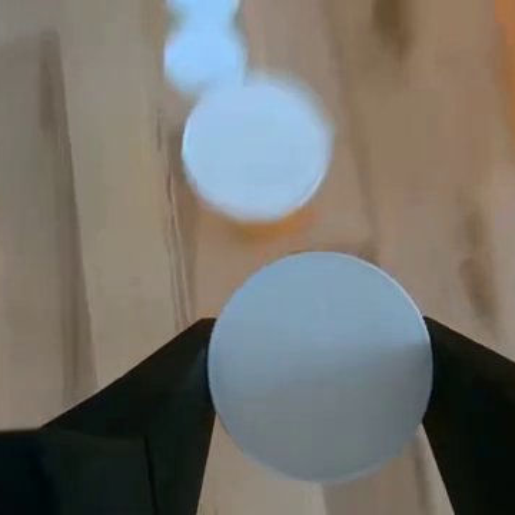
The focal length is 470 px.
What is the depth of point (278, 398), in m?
0.09
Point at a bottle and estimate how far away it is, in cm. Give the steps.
Position in the image: (319, 364)
Opposite edges: (320, 252), (320, 481)
Span in the image = 481 - 252 = 229 px
Physical span ≈ 4.4 cm
Distance = focal length * physical span / span in the image = 470 * 4.4 / 229 = 9.0 cm
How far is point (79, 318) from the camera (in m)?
0.20
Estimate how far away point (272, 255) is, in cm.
20.0
